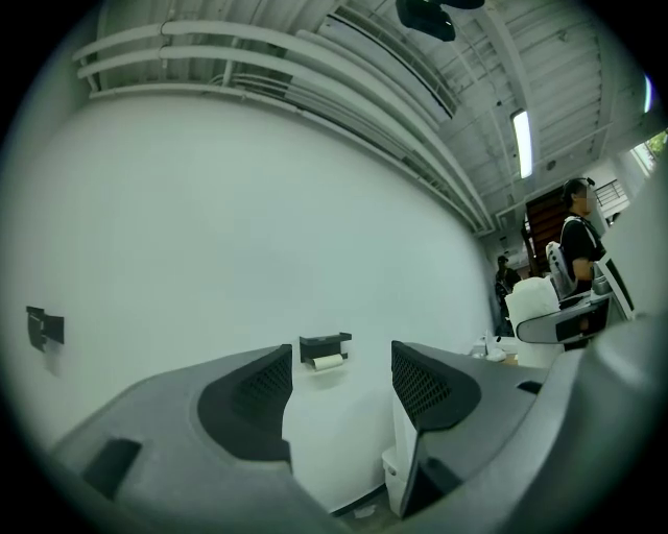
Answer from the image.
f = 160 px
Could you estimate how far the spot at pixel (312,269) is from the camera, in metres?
0.633 m
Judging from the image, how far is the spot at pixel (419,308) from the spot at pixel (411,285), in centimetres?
15.8 cm
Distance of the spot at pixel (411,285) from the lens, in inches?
37.7 in
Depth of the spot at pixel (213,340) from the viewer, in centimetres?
38.5 cm
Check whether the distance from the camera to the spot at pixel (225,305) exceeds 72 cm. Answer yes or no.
no
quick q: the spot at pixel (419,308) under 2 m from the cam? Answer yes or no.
yes
